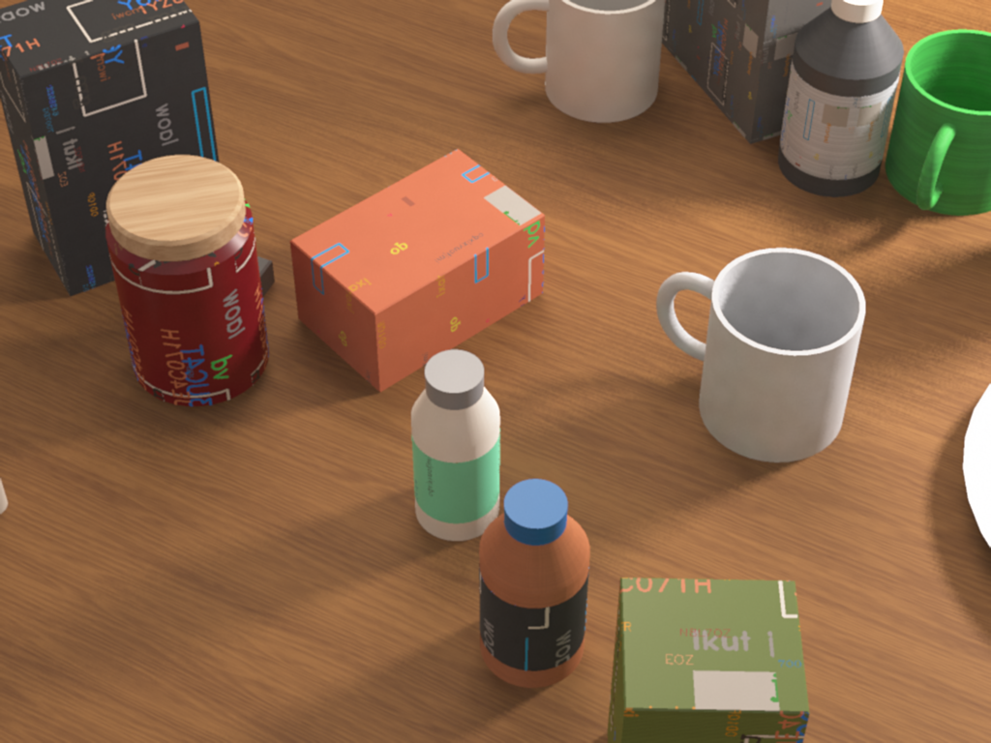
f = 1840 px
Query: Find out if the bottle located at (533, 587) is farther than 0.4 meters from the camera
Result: yes
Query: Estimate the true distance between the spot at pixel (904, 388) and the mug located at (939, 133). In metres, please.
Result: 0.164
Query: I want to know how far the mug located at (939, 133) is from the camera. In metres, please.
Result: 1.121
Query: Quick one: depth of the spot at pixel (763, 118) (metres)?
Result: 1.212
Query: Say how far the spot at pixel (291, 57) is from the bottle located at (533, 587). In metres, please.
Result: 0.550
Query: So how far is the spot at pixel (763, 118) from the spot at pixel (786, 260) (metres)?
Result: 0.210
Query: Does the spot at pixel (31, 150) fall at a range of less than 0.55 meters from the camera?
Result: no
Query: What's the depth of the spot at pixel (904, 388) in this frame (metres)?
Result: 1.074
